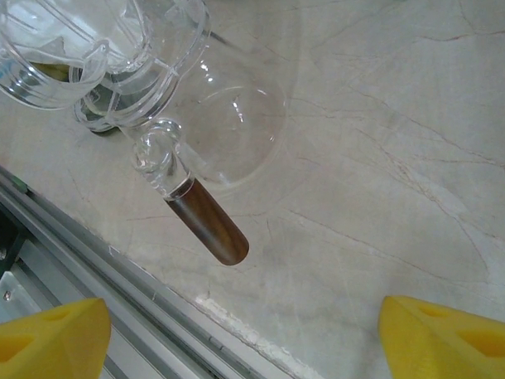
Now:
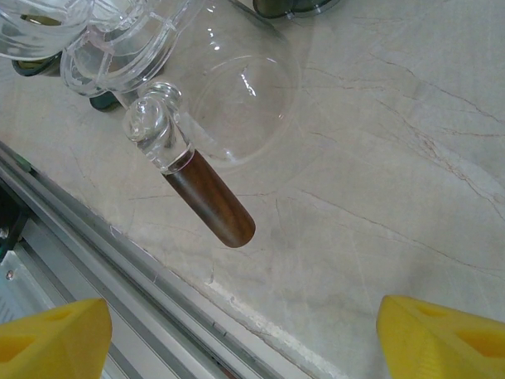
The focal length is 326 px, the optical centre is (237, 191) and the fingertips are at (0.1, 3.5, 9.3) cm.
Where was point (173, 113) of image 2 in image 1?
[174, 145]
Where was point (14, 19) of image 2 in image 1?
[39, 73]
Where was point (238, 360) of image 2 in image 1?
[234, 372]
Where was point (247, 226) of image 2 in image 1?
[242, 246]
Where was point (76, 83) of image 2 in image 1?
[86, 119]
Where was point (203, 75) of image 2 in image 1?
[197, 104]
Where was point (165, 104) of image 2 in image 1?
[167, 138]
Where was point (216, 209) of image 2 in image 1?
[213, 231]
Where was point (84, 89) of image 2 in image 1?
[94, 125]
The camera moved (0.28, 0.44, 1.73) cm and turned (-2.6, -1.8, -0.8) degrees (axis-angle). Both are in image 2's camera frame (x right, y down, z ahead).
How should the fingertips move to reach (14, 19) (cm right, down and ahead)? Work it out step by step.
Same point in image 1: (39, 73)
Lens distortion: small
Without the rotation = (39, 73) rotated by (2.6, 1.8, 0.8) degrees = (51, 56)
Parallax in x = 51 - 14 = 37 px
Pixels from centre = 51 - 237 = -186 px
Depth = (focal length * move right - pixels from centre * move ahead) / parallax = (326 * 0.28 - (-186) * 1.73) / 37 = (91.28 - (-321.78)) / 37 = 413.06 / 37 = 11.2 cm
Right of the camera = (x - centre x) * depth / focal length = (14 - 237) * 11.2 / 326 = -7.7 cm
Down from the camera = (y - centre y) * depth / focal length = (19 - 191) * 11.2 / 326 = -5.9 cm
From the fingertips = (right, down, depth) - fingertips = (-7.7, -5.9, 11.2) - (0.1, 3.5, 9.3) = (-7.8, -9.4, 1.9) cm
Between the fingers? no
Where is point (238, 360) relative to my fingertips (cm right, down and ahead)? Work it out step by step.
Same point in image 1: (234, 372)
Lens distortion: small
Without the rotation = (234, 372) rotated by (2.6, 1.8, 0.8) degrees = (242, 353)
Parallax in y = 353 - 360 = -7 px, too small to triangulate
Estimated depth: about 20.3 cm
Right of the camera = (x - centre x) * depth / focal length = (238 - 237) * 20.3 / 326 = 0.1 cm
Down from the camera = (y - centre y) * depth / focal length = (360 - 191) * 20.3 / 326 = 10.5 cm
From the fingertips = (right, down, depth) - fingertips = (0.1, 10.5, 20.3) - (0.1, 3.5, 9.3) = (0.0, 7.0, 11.0) cm
Between the fingers? no
